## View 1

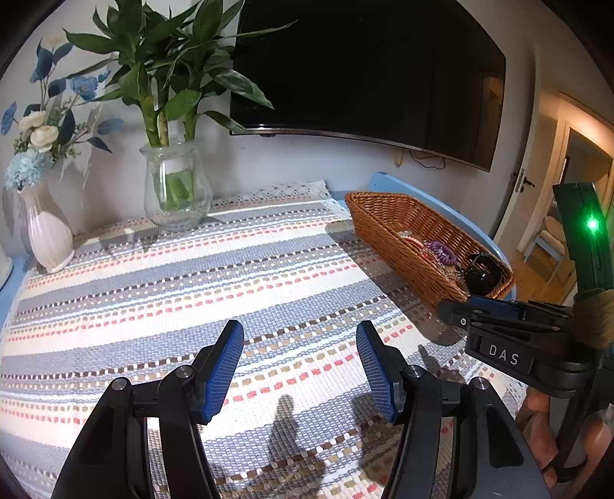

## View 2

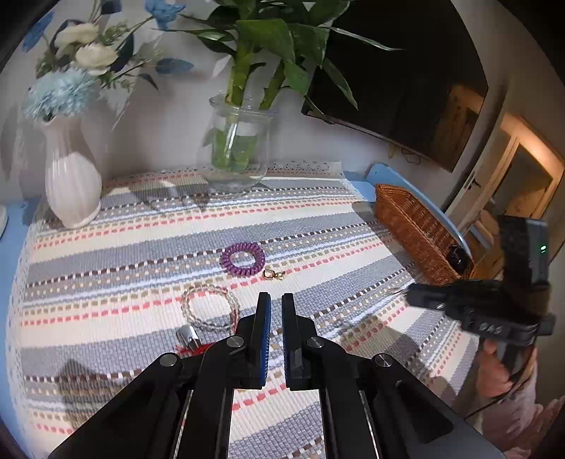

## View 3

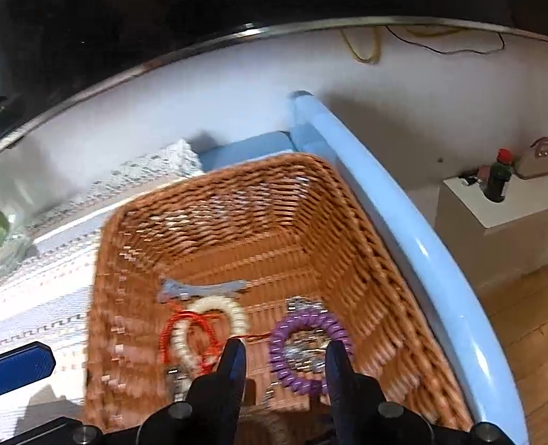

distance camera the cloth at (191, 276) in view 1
11.5 inches

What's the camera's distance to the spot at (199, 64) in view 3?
14.1 inches

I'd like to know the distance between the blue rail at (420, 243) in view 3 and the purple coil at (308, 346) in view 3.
3.7 inches

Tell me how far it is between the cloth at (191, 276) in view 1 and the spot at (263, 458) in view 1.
9.3 inches

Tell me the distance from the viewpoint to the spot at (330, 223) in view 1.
17.3 inches

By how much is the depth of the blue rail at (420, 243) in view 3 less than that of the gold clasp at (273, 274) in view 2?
4.1 inches

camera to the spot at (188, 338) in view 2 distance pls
7.3 inches

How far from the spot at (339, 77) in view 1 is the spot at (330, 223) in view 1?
10.9 inches

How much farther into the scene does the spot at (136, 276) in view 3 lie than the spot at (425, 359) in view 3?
4.1 inches

